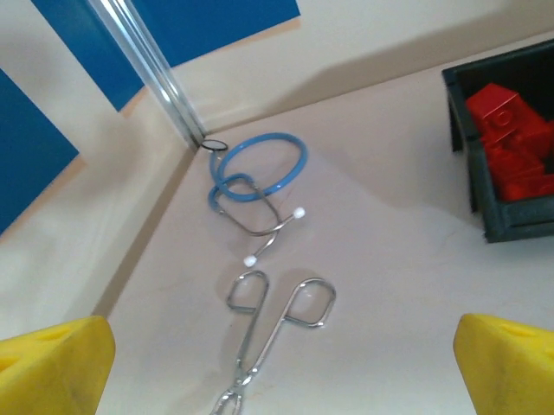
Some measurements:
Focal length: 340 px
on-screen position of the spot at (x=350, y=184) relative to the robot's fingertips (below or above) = above
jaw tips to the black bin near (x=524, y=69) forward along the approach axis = 26.8 cm
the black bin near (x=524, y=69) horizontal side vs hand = right
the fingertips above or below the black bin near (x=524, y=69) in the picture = below
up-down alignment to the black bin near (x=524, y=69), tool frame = up: 5.2 cm
